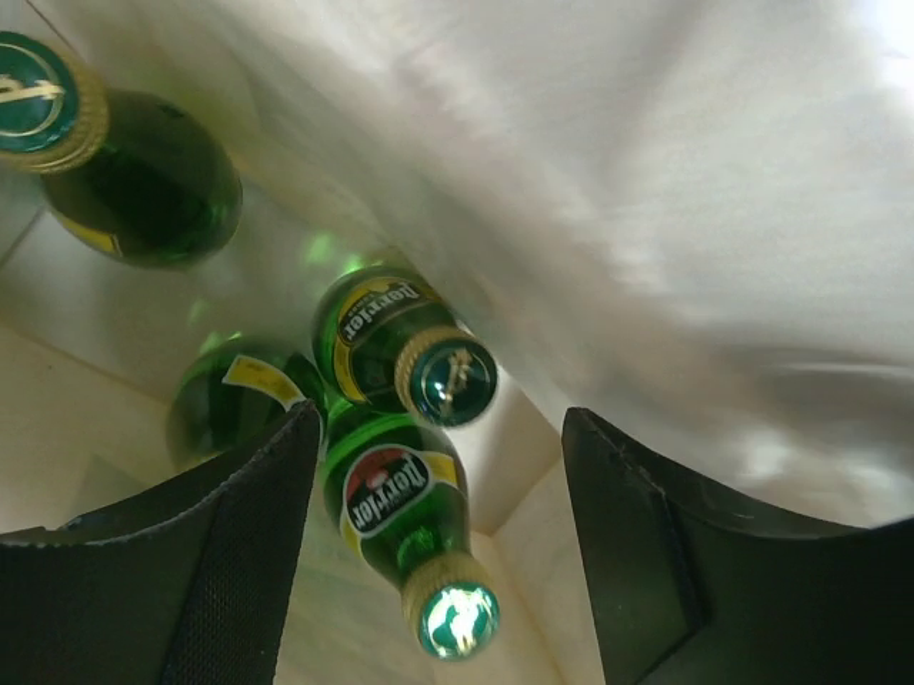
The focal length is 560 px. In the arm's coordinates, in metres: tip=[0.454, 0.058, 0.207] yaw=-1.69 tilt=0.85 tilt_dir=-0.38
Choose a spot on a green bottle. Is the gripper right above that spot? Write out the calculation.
Green bottle: pixel (140, 184)
Going straight down, the gripper lands at: (442, 411)
Offset right in the image ≈ -0.084 m
Offset up in the image ≈ 0.068 m
Image right, in the arm's axes = (cos(yaw), sin(yaw)) = (cos(-1.69), sin(-1.69)) = (-0.119, -0.993)
Image up, in the arm's axes = (-sin(yaw), cos(yaw)) = (0.993, -0.119)
Move = offset right · image right + offset up · image up = -0.084 · (-0.119, -0.993) + 0.068 · (0.993, -0.119) = (0.078, 0.075) m
Target = tip + move = (0.454, 0.058) + (0.078, 0.075) = (0.532, 0.133) m
Distance to move = √(0.078² + 0.075²) = 0.108 m
Lined up (within 0.02 m)? 0.108 ≥ 0.02, so no
